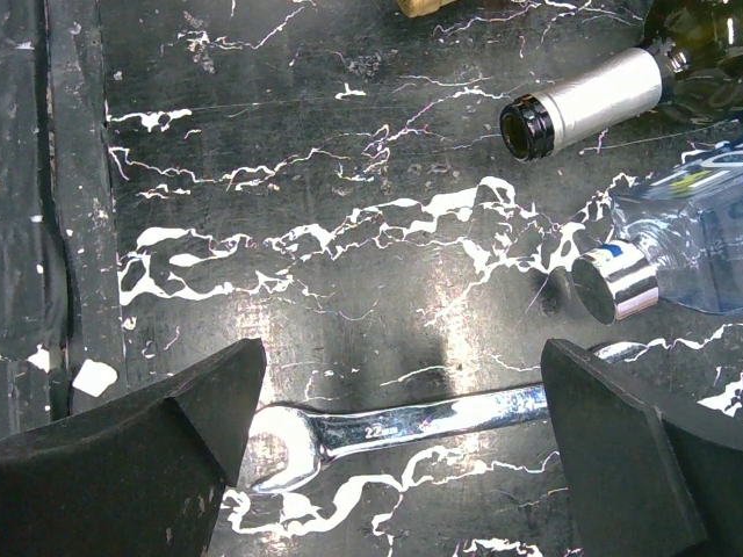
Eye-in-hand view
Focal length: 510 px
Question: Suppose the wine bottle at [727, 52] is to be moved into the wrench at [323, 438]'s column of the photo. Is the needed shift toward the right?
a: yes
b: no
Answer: b

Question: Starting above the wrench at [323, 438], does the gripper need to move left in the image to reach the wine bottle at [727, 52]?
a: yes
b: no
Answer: b

